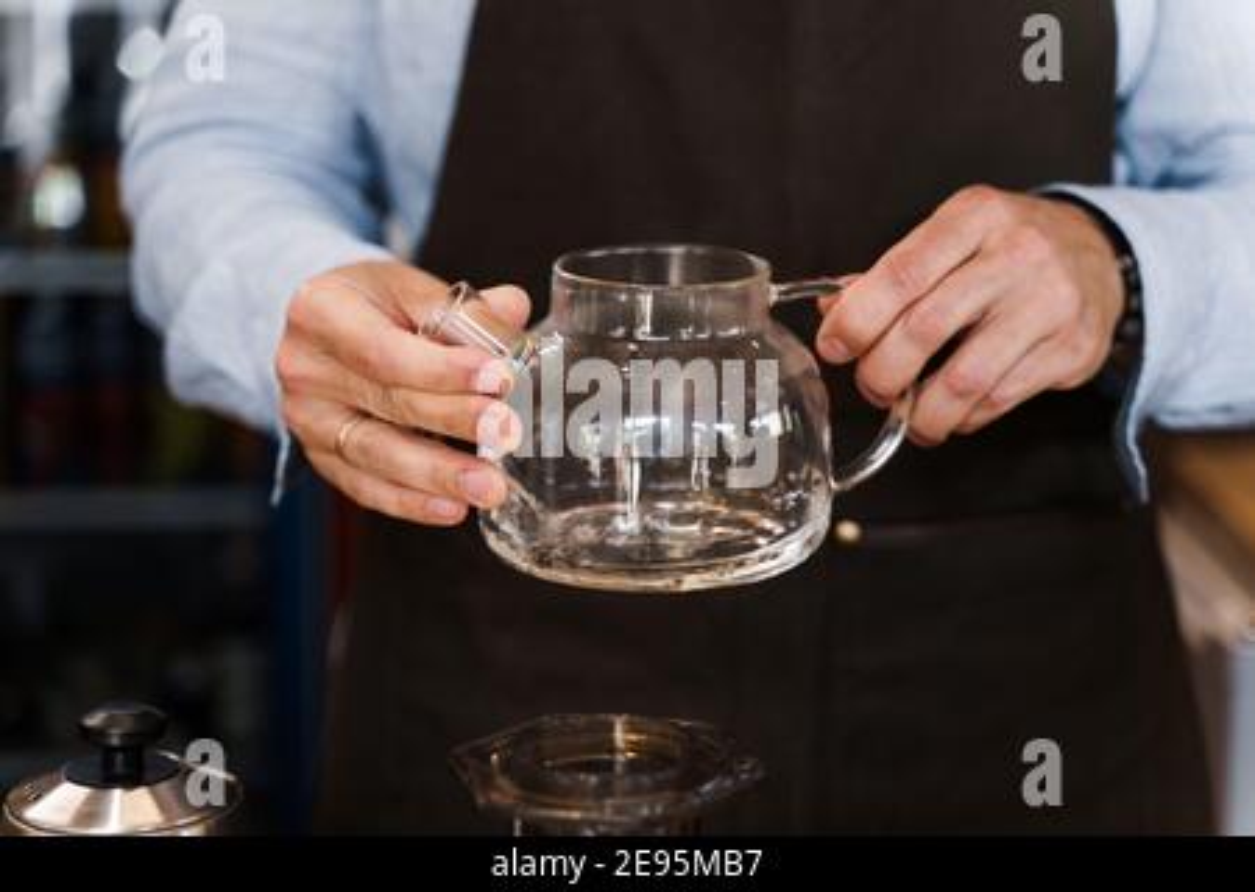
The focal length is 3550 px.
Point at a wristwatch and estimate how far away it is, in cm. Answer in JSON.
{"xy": [1130, 294], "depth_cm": 128.5}
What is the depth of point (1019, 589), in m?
1.415
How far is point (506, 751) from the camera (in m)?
1.079
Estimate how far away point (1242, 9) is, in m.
1.365
